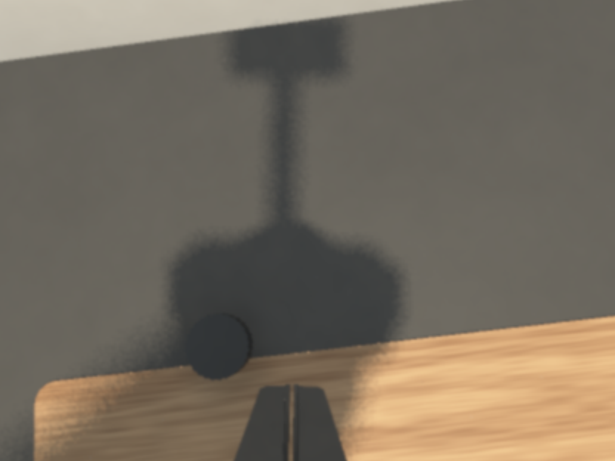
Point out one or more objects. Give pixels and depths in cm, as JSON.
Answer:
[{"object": "cap", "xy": [218, 346], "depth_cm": 24.0}]

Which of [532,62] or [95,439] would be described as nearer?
[95,439]

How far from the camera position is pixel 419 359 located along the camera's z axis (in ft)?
0.818

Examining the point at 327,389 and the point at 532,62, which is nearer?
the point at 327,389

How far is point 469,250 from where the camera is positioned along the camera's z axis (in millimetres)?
261

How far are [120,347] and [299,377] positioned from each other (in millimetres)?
103

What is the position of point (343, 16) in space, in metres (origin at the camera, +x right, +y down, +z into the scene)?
(0.024, -0.139, 0.292)

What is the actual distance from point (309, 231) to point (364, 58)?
0.117m

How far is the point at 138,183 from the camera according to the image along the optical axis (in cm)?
27.6

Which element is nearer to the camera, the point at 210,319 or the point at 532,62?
the point at 210,319

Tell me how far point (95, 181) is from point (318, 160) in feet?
0.454

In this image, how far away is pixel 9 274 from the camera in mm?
268

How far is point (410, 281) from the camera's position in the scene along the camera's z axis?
0.849ft

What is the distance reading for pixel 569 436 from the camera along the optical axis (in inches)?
9.44

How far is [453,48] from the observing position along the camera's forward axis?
28.5 cm

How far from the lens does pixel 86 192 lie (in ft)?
0.904

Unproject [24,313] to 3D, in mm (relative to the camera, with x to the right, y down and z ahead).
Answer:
(-166, 49, 263)

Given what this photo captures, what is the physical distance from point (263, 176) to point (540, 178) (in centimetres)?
16.3
